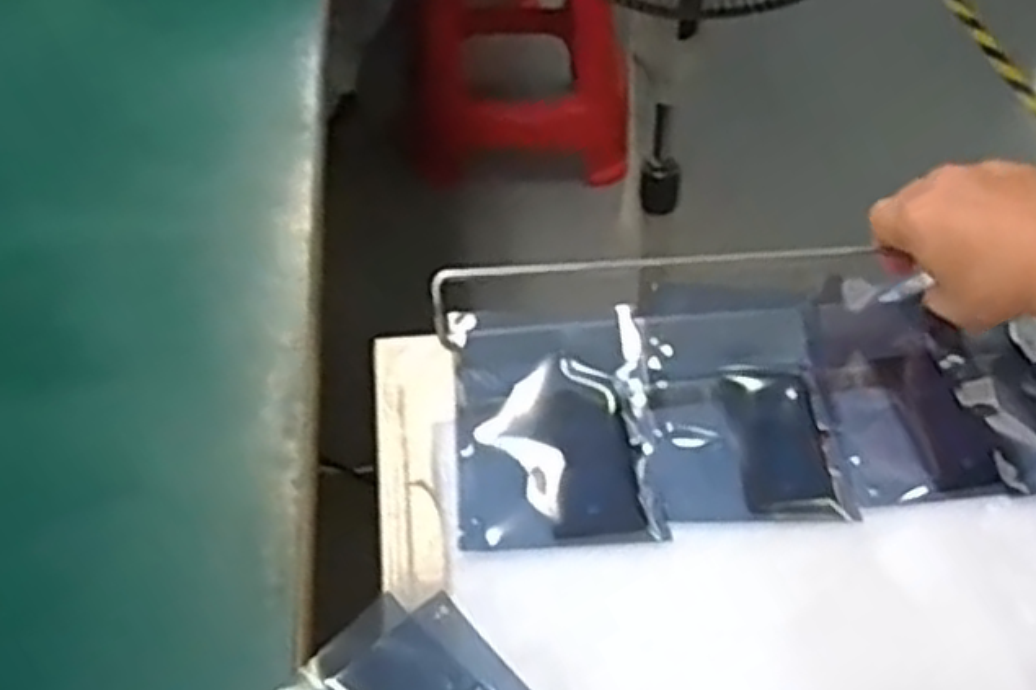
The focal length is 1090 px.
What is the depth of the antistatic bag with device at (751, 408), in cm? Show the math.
Endpoints: (616, 310), (858, 515)
Actual size: about 16.2 cm
Size in the image = sqrt((858 - 616)^2 + (515 - 310)^2) = 317 px
Depth = focal length * actual size / size in the image = 1090 * 16.2 / 317 = 55.7 cm
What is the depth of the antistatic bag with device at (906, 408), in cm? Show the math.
Endpoints: (868, 279), (928, 501)
Actual size: about 12.3 cm
Size in the image = sqrt((928 - 868)^2 + (501 - 279)^2) = 230 px
Depth = focal length * actual size / size in the image = 1090 * 12.3 / 230 = 58.3 cm
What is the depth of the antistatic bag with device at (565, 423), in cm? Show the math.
Endpoints: (549, 325), (549, 548)
Actual size: about 10.9 cm
Size in the image = 548 - 325 = 223 px
Depth = focal length * actual size / size in the image = 1090 * 10.9 / 223 = 53.3 cm
